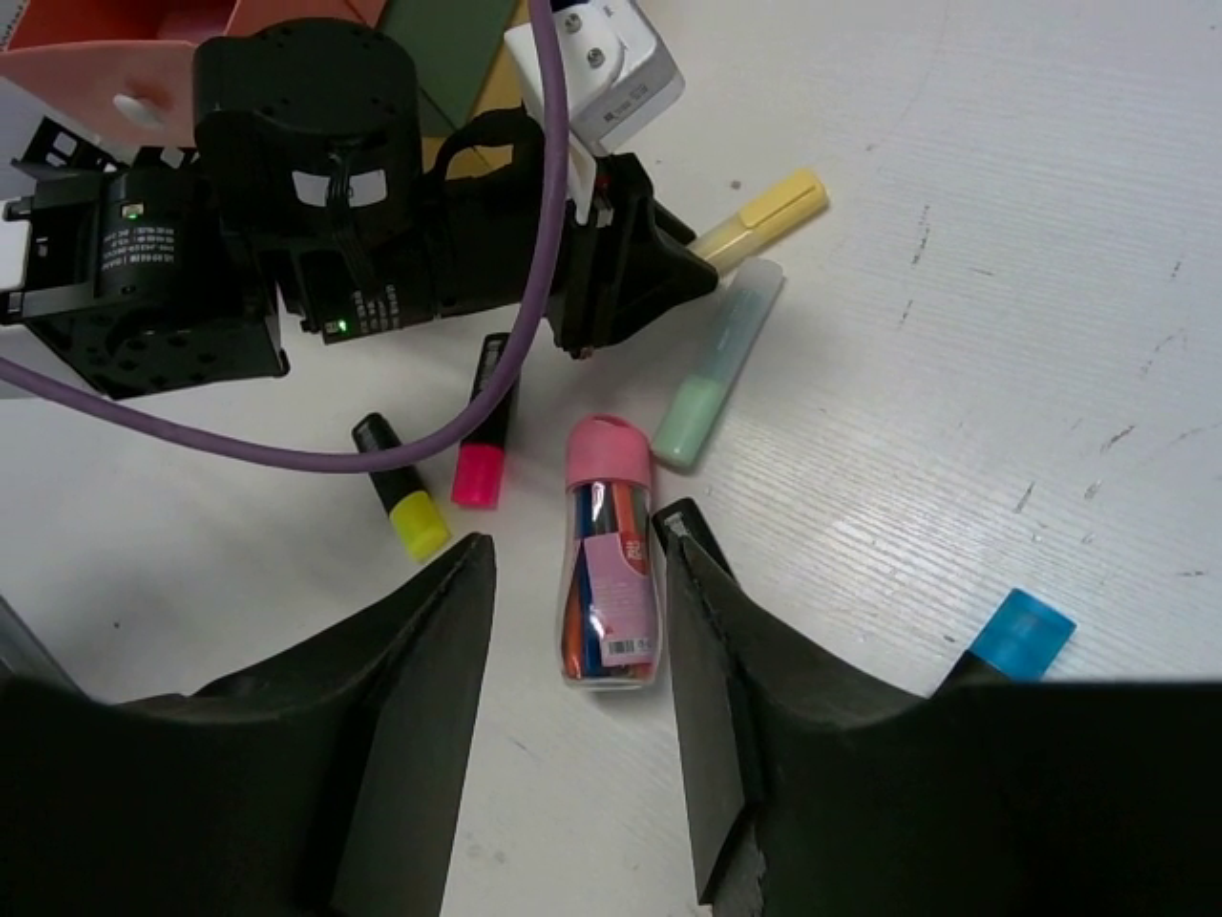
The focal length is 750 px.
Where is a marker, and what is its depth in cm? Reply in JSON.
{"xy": [413, 514], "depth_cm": 42.9}
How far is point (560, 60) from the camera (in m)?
0.246
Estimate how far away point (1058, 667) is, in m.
0.294
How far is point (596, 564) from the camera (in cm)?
34.2
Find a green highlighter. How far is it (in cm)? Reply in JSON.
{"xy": [680, 438], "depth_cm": 37.3}
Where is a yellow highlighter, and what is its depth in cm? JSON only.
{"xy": [774, 214], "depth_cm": 39.2}
